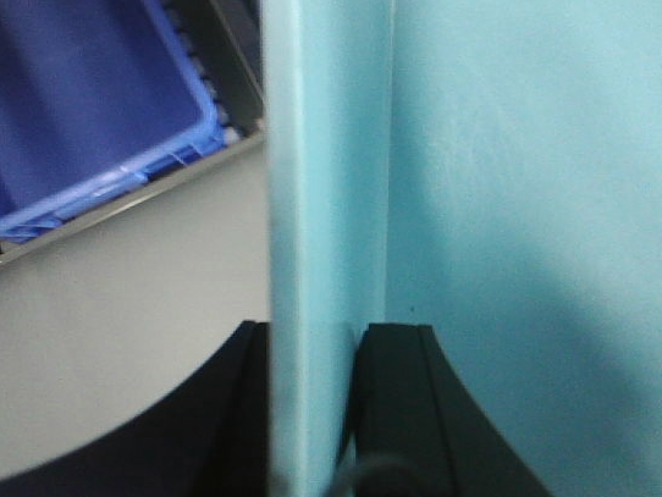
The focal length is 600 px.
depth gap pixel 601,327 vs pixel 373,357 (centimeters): 6.8
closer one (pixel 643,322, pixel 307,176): pixel 307,176
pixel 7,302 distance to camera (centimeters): 94.7
